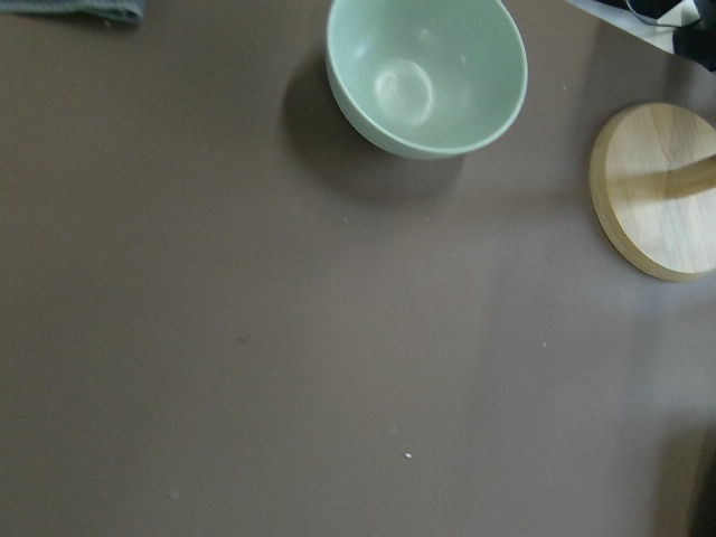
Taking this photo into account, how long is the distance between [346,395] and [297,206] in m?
0.125

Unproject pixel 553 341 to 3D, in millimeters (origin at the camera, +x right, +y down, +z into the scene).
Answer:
(140, 54, 373)

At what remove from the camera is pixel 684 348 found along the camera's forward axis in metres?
0.406

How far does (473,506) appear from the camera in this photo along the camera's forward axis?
339 millimetres

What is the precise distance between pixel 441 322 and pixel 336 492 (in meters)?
0.127

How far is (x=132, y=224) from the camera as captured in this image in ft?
0.999

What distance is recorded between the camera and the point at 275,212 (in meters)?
0.330

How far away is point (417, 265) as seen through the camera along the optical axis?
0.352 m

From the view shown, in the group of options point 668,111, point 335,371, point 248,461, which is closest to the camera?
point 248,461

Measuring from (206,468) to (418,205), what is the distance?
0.700ft

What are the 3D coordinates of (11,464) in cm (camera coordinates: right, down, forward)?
(-18.3, 10.4, 27.1)

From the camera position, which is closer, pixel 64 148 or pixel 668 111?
pixel 64 148

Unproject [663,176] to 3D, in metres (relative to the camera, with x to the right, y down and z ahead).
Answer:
(0.240, -0.072, 0.407)

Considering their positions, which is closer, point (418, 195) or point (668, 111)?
point (418, 195)

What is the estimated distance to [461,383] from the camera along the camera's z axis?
349 mm

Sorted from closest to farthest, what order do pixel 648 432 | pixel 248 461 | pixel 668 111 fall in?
pixel 248 461
pixel 648 432
pixel 668 111

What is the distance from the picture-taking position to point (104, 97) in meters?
0.310

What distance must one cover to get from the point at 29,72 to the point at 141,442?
0.733 ft

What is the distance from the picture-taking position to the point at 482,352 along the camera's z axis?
1.169 feet

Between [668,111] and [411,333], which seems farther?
[668,111]

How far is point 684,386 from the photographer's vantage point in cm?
40.1

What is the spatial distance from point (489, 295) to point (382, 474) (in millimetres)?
140
